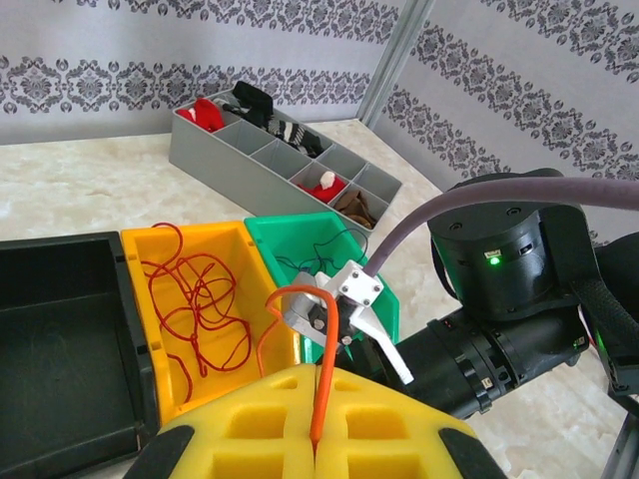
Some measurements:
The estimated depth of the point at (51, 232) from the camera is 41.8 cm.
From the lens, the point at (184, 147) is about 53.8 cm away.
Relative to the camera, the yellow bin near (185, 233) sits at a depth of 37.8 cm.
